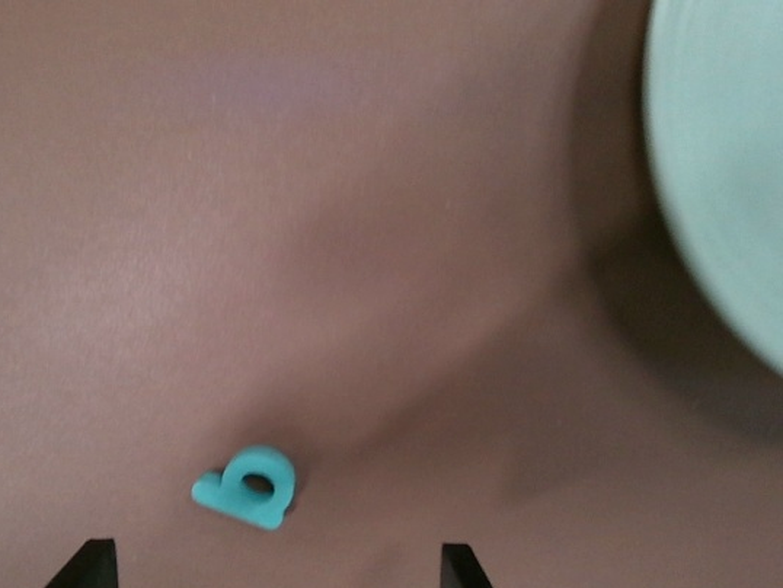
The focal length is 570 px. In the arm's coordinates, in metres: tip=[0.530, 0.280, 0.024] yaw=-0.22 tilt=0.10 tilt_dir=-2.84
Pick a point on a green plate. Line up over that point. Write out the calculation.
Green plate: pixel (713, 80)
Going straight down, the gripper lands at: (296, 510)
Error right in the image ≈ 0.121 m
Error up in the image ≈ 0.134 m
Image right, in the arm's axes = (cos(yaw), sin(yaw)) = (cos(-0.22), sin(-0.22)) = (0.976, -0.218)
Image up, in the arm's axes = (-sin(yaw), cos(yaw)) = (0.218, 0.976)
Move = error right × image right + error up × image up = 0.121 × (0.976, -0.218) + 0.134 × (0.218, 0.976) = (0.147, 0.104) m
New position = tip + move = (0.530, 0.280) + (0.147, 0.104) = (0.677, 0.384) m
Distance to move = √(0.147² + 0.104²) = 0.180 m
Lined up to begin with (within 0.02 m)? 0.180 ≥ 0.02, so no
